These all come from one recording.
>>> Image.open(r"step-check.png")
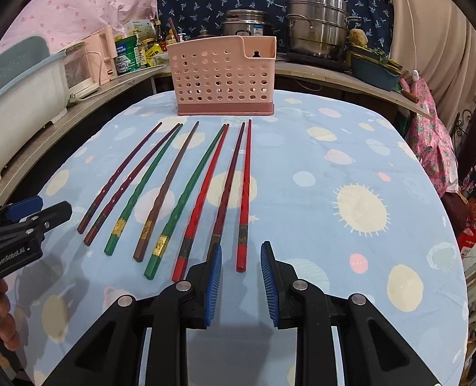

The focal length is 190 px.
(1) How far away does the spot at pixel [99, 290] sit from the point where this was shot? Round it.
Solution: Close to 12 cm.
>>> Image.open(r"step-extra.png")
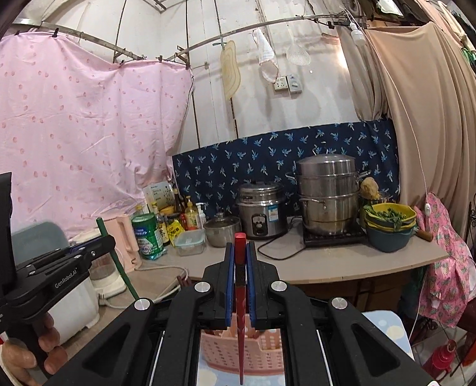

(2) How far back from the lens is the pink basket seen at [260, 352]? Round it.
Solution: Estimated at 26 cm.
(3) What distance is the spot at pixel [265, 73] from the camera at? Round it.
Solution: 92 cm, roughly.
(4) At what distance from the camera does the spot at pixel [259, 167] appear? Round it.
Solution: 114 cm, roughly.
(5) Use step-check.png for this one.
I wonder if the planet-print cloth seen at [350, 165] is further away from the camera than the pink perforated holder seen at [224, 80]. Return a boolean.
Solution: False
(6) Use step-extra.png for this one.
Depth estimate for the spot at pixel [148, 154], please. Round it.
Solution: It's about 107 cm away.
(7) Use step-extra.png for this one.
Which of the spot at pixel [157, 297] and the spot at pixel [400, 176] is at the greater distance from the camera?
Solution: The spot at pixel [400, 176] is the farther one.
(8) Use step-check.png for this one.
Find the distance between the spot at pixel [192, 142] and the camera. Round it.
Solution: It's 27 cm away.
